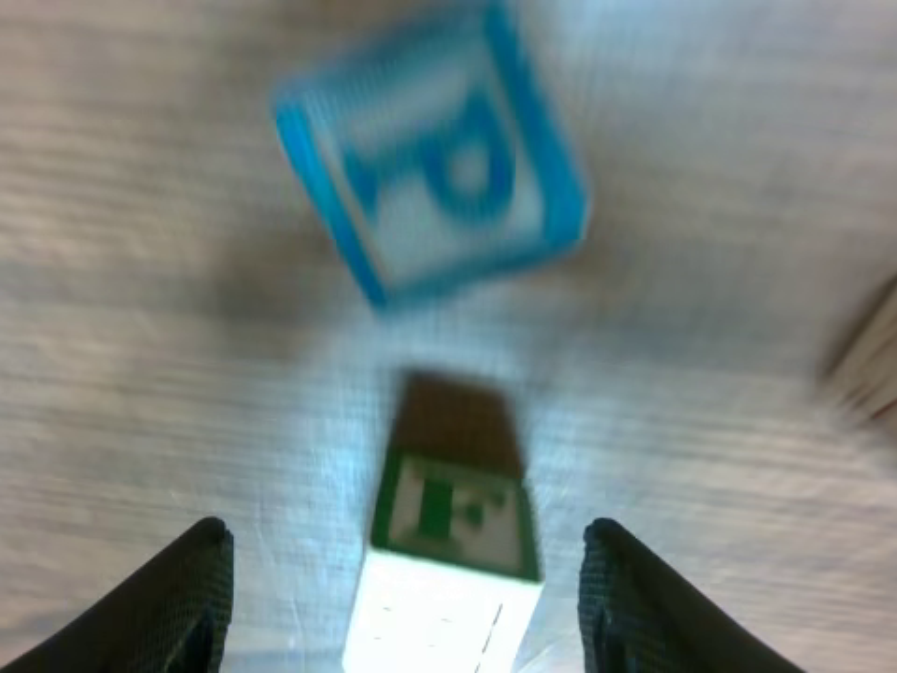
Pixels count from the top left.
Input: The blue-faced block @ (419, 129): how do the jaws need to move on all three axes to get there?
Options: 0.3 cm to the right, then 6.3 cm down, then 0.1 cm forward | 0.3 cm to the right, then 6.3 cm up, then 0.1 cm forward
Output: 0.3 cm to the right, then 6.3 cm up, then 0.1 cm forward
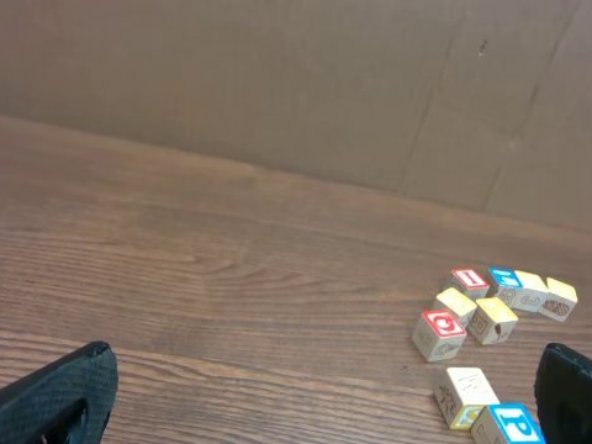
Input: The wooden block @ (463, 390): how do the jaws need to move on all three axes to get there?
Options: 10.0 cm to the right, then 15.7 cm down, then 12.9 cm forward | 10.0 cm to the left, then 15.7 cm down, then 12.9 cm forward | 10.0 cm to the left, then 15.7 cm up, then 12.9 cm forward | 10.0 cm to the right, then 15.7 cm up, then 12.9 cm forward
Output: 10.0 cm to the right, then 15.7 cm down, then 12.9 cm forward
